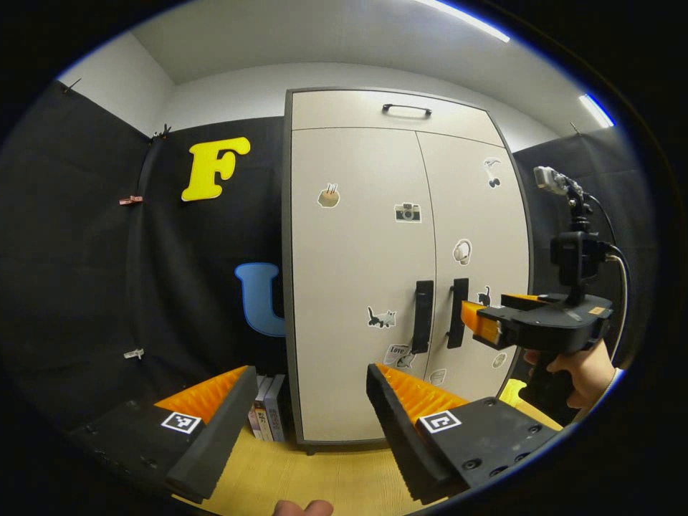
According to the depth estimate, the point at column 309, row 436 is 40.0 cm from the camera.
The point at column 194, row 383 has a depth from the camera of 70.2 cm.
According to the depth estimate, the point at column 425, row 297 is 36.6 cm from the camera.
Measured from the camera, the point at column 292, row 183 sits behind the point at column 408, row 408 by 30.9 cm.
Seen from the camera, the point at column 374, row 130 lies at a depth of 40.7 cm.
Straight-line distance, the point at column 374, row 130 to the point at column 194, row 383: 118.3 cm.
